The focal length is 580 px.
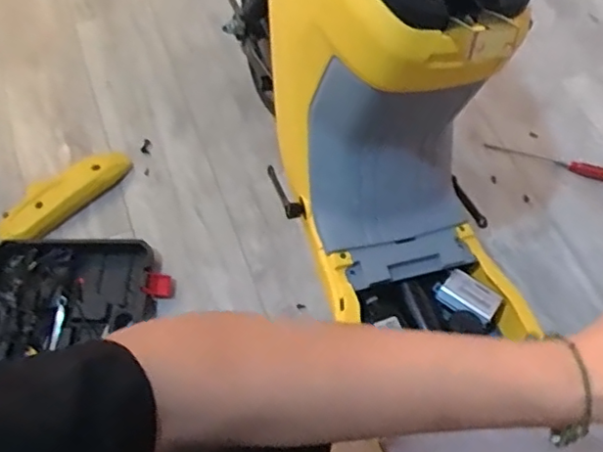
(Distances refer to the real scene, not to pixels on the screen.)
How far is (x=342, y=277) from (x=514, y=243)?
1.515 ft

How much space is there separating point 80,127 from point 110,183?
158 mm

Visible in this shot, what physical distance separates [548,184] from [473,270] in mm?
403

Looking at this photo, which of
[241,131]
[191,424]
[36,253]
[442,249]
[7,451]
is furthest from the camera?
[241,131]

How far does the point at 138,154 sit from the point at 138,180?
7.8cm

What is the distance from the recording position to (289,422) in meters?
0.306

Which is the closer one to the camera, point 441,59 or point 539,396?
point 539,396

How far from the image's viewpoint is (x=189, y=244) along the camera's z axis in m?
1.131

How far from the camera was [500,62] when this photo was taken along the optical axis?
69.1 cm

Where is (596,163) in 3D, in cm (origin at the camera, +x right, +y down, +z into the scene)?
(60.3, -12.7, 121.6)

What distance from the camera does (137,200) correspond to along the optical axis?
46.03 inches

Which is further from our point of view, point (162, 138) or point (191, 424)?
point (162, 138)

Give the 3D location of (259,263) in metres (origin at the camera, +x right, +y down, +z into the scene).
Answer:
(-0.080, 0.072, 1.117)

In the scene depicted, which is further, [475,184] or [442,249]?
[475,184]

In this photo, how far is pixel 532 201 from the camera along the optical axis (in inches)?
46.18

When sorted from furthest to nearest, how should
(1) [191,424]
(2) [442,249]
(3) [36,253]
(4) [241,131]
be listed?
(4) [241,131], (3) [36,253], (2) [442,249], (1) [191,424]

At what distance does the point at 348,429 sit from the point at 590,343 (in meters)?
0.127

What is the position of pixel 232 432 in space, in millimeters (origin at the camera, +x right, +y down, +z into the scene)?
(-37, 112, 313)

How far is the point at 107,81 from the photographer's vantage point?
1382 mm

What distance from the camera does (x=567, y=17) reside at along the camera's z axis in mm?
1360

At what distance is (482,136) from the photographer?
47.09 inches

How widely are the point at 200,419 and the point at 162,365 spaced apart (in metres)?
0.035

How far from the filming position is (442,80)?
675 mm
